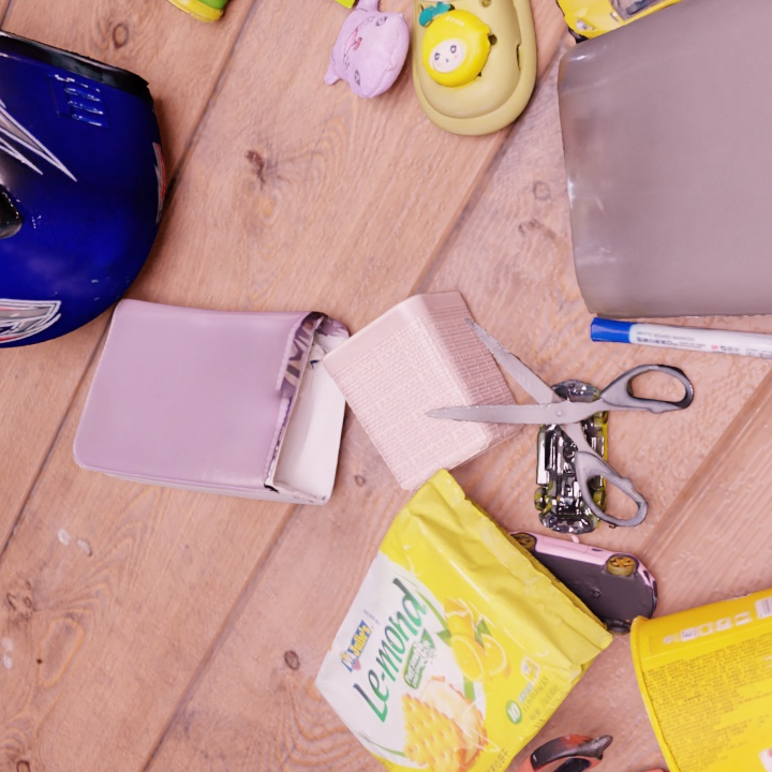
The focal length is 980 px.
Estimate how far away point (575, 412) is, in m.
0.63
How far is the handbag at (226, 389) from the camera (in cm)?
76.5
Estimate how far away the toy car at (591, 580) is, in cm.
67.6
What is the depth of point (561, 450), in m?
0.66
